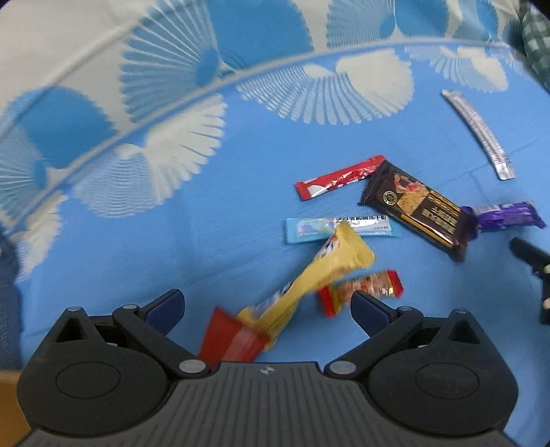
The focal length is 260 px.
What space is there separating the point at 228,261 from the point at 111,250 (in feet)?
0.505

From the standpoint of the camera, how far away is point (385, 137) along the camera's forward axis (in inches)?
9.92

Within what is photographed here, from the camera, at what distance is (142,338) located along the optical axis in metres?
0.070

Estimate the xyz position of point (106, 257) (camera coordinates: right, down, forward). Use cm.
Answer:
(-19.5, 3.2, 25.9)

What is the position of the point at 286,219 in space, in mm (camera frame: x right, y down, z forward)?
(16, -10, 233)

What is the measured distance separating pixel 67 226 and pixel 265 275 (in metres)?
0.313

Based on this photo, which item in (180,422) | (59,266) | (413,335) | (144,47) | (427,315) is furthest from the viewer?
(59,266)

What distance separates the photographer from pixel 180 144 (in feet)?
0.969

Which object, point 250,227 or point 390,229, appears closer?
point 390,229

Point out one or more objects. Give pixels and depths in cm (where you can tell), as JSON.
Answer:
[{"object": "dark brown biscuit bar", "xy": [418, 210], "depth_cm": 19.9}, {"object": "yellow packet", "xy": [323, 272], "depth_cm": 17.2}, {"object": "red stick packet", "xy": [340, 177], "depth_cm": 23.7}, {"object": "flat red packet", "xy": [234, 339], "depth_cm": 19.0}, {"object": "small red-and-orange sachet", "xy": [364, 289]}, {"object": "silver stick packet", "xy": [481, 132]}]

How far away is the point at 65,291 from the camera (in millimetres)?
254

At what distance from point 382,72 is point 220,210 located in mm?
302

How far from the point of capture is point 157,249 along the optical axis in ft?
0.809

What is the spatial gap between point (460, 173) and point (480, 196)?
0.033m

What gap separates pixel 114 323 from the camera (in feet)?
0.265

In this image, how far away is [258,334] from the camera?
18.9 cm

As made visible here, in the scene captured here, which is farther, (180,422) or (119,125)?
(119,125)

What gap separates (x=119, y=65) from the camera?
0.733 feet
